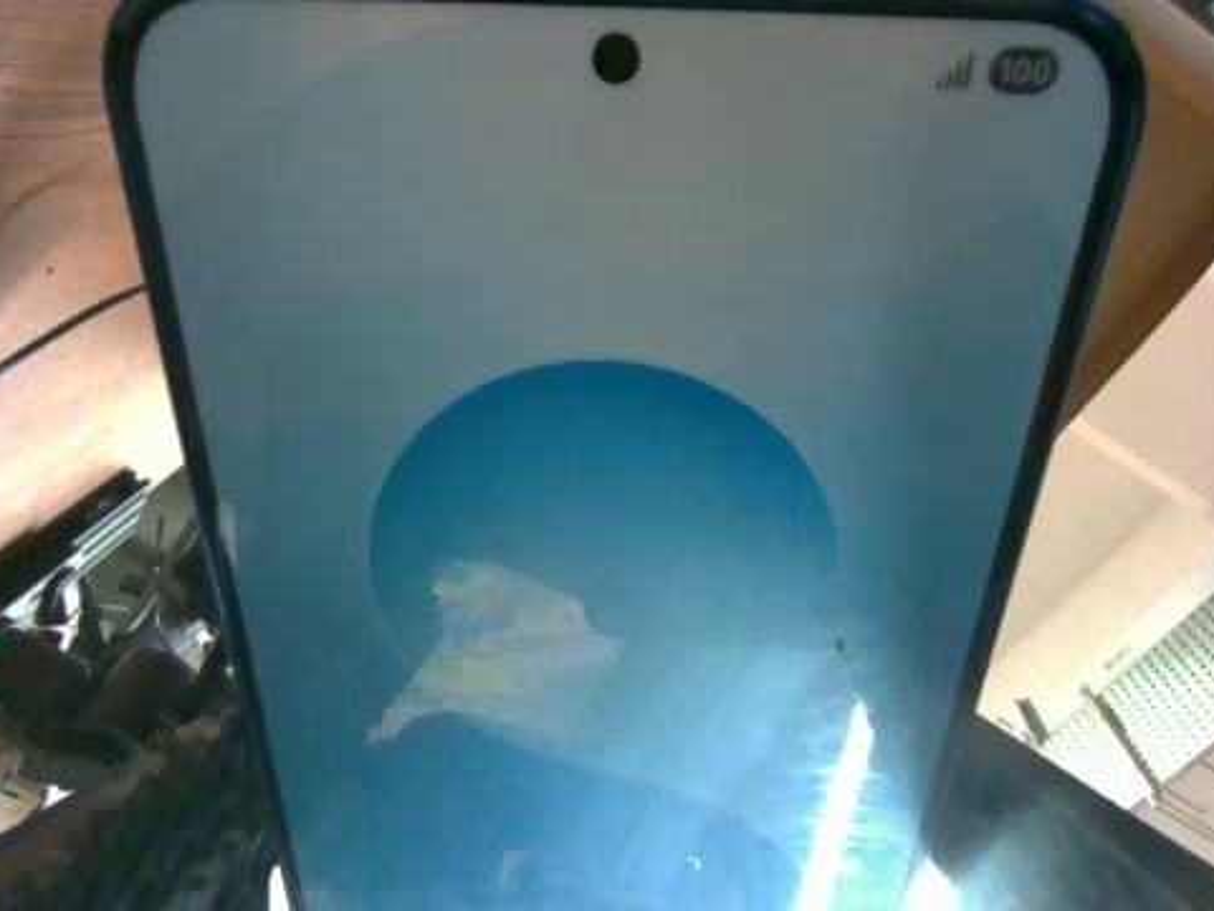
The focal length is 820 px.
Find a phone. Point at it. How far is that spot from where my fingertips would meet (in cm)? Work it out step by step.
Where the fingertips would meet: pixel (618, 748), depth ≈ 9.5 cm
Phone: pixel (620, 274), depth ≈ 6.7 cm
Ahead = object depth - fingertip depth = 6.7 - 9.5 = -2.8 cm
Right of the fingertips ≈ 0.1 cm
Down from the fingertips ≈ -4.8 cm
Distance = √(ahead² + right² + down²) = √((-2.8)² + 0.1² + (-4.8)²) = 5.6 cm
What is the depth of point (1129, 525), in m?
2.140
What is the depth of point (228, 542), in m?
0.076
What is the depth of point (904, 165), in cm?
6.3
